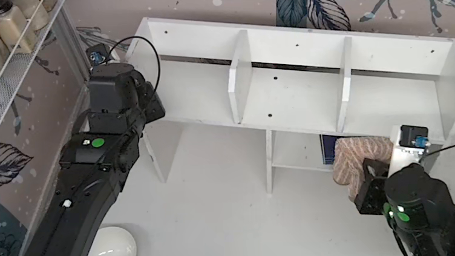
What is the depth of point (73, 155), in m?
0.548
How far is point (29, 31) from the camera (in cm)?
81.4
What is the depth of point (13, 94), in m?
0.759
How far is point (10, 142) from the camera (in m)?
0.935
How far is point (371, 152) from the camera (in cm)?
72.7
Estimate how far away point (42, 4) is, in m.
0.859
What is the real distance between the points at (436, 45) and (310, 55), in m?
0.231
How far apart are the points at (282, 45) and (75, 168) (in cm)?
43.4
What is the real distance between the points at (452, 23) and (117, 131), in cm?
96.2
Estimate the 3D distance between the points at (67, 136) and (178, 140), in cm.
31.3
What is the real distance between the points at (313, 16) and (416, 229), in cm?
75.6
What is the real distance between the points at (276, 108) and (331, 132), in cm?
11.6
